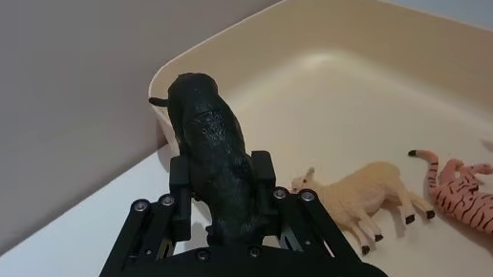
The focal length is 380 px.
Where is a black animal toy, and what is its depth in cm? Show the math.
Location: (209, 138)
Edges: (188, 168), (246, 151)
Apparent span = sqrt((246 - 188)^2 + (168 - 151)^2) = 60 px
Physical span ≈ 2.6 cm
Distance from the camera = focal length * physical span / apparent span = 380 * 2.6 / 60 = 16.5 cm
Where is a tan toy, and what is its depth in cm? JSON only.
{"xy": [370, 191], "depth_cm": 26.5}
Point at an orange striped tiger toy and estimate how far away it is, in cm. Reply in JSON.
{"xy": [469, 191], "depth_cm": 25.5}
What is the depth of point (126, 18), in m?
0.295
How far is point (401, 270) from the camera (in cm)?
24.3
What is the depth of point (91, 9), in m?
0.272
